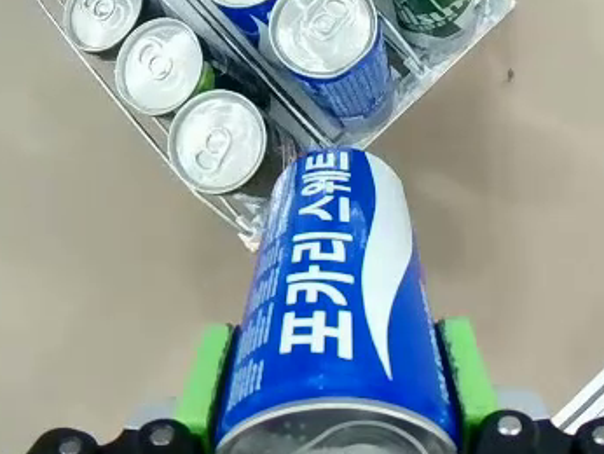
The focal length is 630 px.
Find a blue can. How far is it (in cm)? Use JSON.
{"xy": [339, 432], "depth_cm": 10.3}
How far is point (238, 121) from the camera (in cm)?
30.8
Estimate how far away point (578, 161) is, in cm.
39.9
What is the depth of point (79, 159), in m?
0.459
